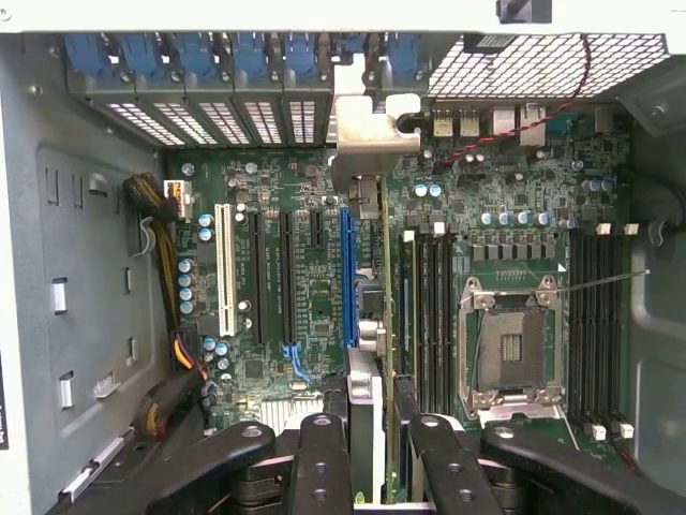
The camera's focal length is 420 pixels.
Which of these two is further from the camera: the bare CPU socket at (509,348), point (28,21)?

bare CPU socket at (509,348)

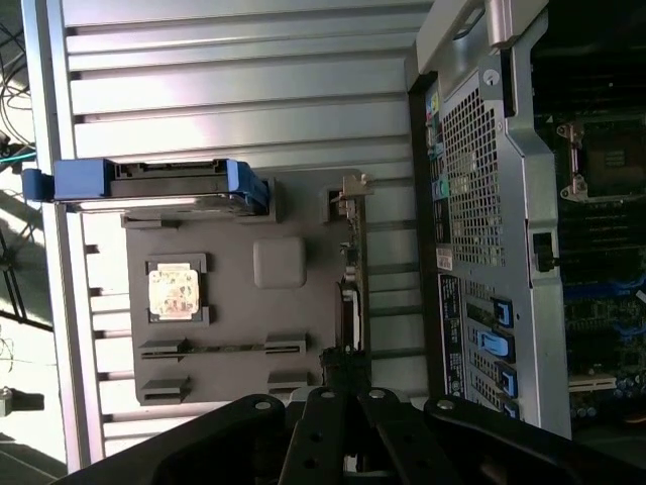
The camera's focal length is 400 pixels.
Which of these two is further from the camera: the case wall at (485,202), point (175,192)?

case wall at (485,202)

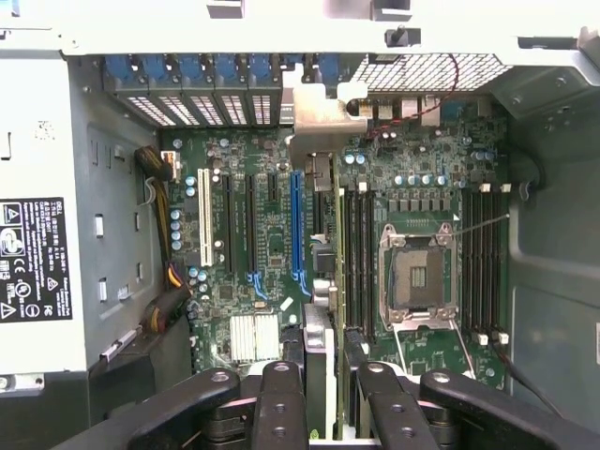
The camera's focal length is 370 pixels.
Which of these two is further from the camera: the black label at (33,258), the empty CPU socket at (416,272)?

empty CPU socket

